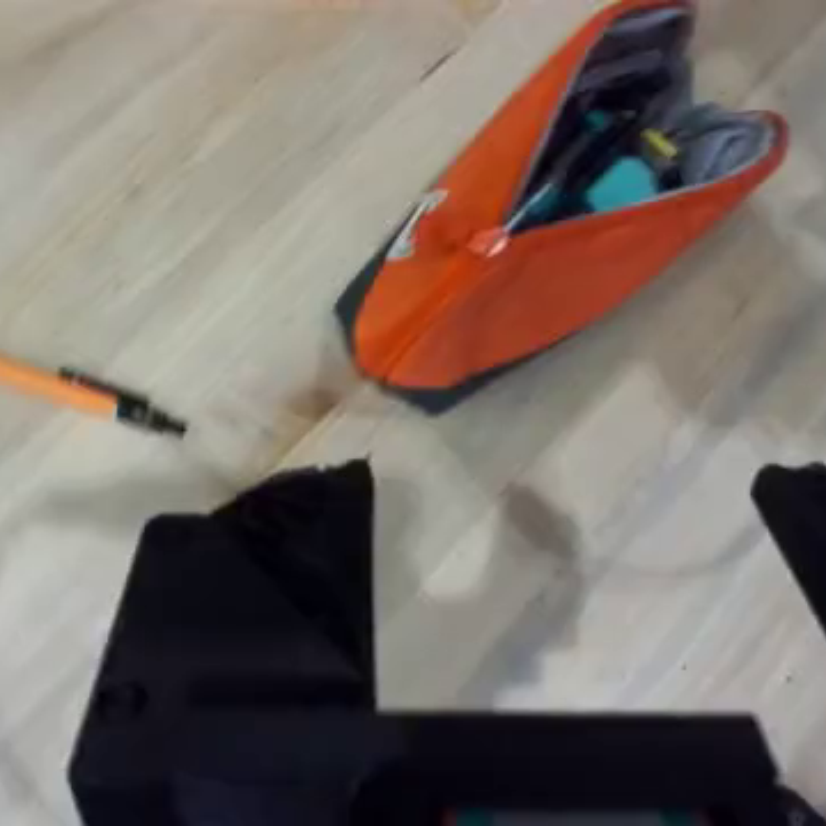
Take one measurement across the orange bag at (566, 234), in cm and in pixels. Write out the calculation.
Physical span ≈ 10.0 cm
Opposite edges: (480, 134), (622, 299)
Span in pixels = √((622 − 480)² + (299 − 134)²) = 218 px
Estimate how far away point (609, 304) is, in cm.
39.3
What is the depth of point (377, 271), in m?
0.42
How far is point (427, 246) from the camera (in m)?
0.36
